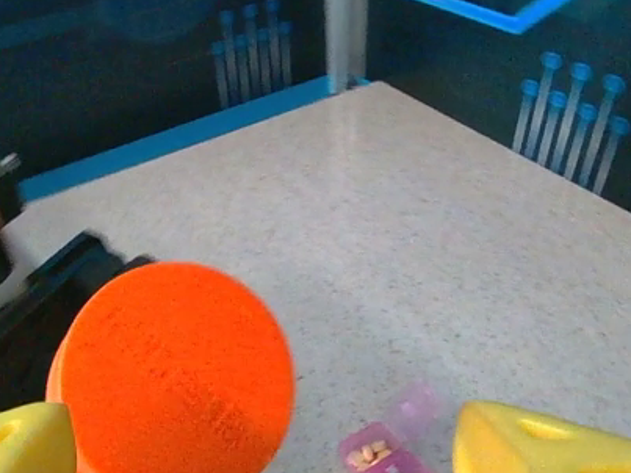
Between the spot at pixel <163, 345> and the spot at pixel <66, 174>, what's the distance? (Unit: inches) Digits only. 28.3
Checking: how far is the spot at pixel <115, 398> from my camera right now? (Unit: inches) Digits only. 4.6
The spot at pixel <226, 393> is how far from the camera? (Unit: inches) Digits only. 5.1
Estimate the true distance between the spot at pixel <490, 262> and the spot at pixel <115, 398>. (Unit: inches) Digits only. 21.3
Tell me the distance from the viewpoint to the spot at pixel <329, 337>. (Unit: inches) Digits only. 21.5
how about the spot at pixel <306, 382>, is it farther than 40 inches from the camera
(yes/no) no
